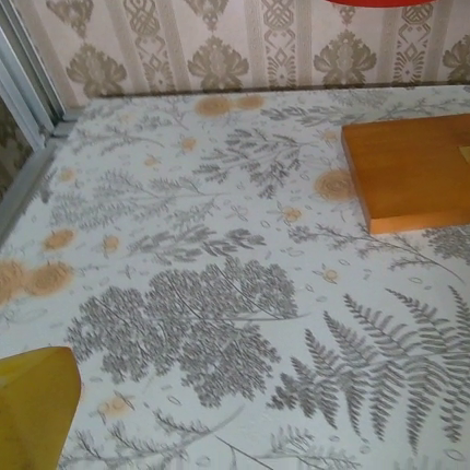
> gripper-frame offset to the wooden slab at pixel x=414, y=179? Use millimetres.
right 105 / down 57 / forward 250
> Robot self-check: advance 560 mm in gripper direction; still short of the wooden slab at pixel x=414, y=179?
no
